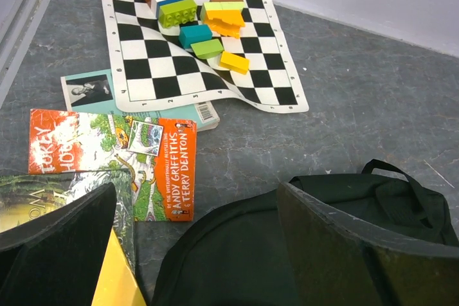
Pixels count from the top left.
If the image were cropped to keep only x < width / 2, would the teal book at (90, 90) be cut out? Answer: no
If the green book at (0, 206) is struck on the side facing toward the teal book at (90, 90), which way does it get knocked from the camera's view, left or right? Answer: left
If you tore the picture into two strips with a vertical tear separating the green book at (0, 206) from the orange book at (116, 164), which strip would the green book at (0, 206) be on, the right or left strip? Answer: left
